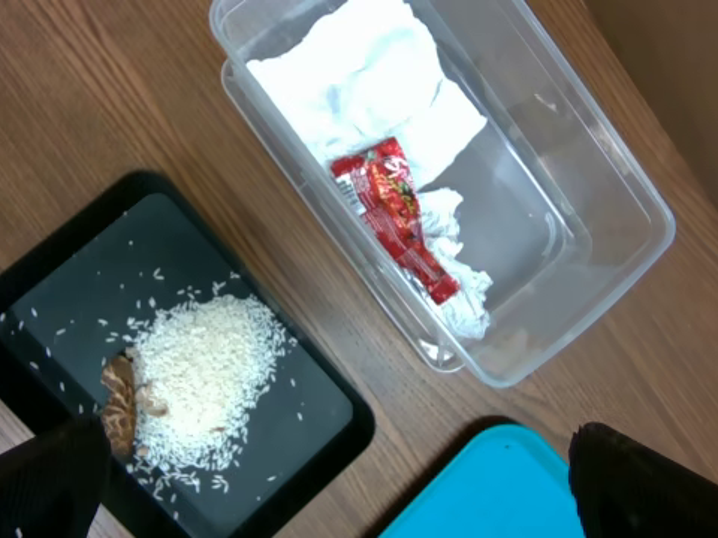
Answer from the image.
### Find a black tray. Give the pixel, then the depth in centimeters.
[41, 299], 36.4cm

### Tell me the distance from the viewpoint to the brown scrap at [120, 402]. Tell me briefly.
About 35.2cm from the camera.

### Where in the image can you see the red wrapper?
[397, 209]

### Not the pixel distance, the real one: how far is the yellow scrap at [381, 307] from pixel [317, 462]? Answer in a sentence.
I can't answer that: there isn't a yellow scrap in the photo.

